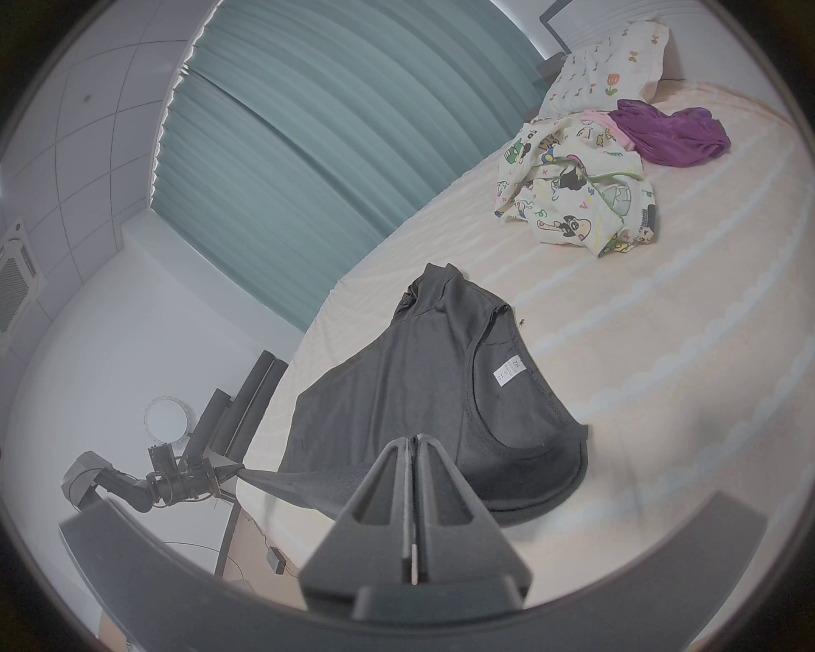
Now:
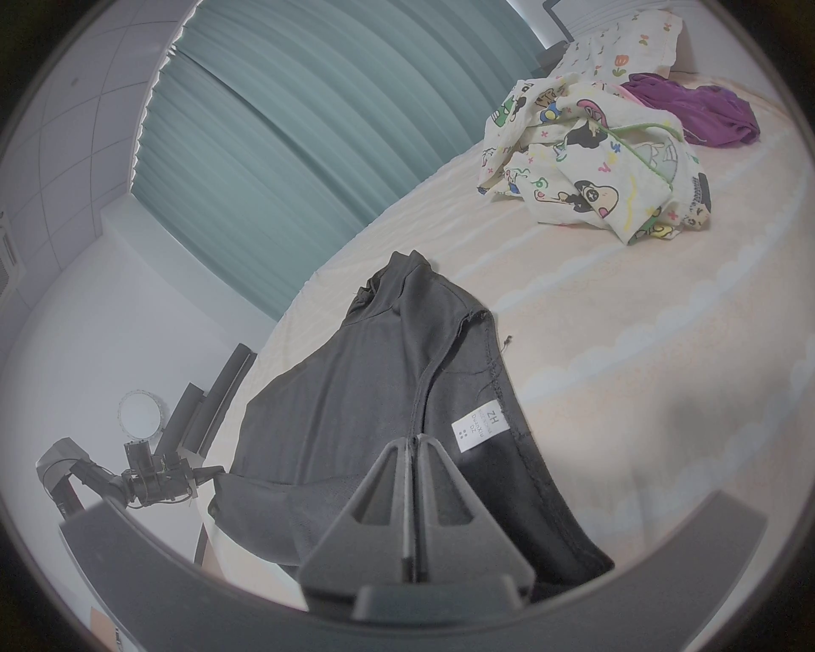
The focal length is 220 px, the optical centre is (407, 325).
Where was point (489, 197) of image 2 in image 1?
[503, 219]
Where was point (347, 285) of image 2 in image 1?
[383, 292]
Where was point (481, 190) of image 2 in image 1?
[497, 213]
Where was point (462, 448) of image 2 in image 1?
[500, 384]
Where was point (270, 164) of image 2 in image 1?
[292, 180]
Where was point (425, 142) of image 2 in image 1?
[437, 156]
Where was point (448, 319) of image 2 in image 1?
[481, 312]
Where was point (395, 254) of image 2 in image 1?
[429, 265]
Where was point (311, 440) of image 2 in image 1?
[380, 408]
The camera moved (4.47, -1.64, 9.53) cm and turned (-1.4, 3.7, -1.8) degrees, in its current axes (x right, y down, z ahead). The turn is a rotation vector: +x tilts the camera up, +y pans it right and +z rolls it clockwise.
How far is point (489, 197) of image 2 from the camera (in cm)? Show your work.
In image 1: (503, 219)
Lens distortion: too large to triangulate
Estimated depth ≈ 32.0 cm
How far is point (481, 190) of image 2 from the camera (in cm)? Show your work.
In image 1: (497, 213)
Lens distortion: too large to triangulate
Estimated depth ≈ 28.9 cm
